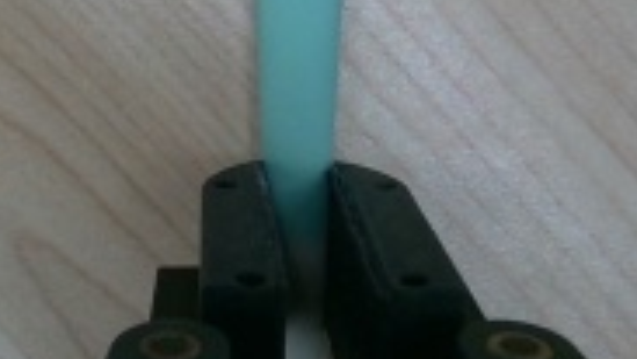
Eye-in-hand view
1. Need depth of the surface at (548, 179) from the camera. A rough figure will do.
about 12 centimeters
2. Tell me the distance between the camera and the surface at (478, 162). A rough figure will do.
about 12 centimeters
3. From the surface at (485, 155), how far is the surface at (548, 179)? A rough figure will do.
about 1 centimeter
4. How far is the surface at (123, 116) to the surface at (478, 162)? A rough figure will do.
about 5 centimeters
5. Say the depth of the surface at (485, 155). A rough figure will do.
about 12 centimeters
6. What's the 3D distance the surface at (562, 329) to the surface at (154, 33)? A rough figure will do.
about 8 centimeters
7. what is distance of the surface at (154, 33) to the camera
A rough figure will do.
about 11 centimeters
